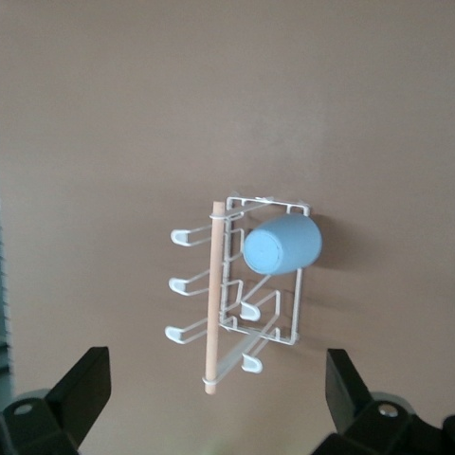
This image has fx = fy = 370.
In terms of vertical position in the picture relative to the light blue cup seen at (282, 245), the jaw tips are further down.
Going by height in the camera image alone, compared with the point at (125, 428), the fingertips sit higher.
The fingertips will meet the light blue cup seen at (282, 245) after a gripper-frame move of 5.8 cm to the right, 2.3 cm up and 26.0 cm forward.
